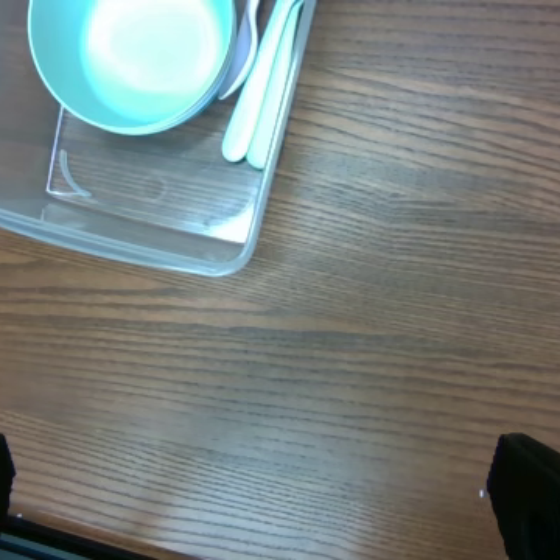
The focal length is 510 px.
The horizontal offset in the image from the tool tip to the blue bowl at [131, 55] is 7.6 centimetres left.
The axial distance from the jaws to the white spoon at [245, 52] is 28.4 centimetres.
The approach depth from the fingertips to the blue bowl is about 29.0 centimetres.
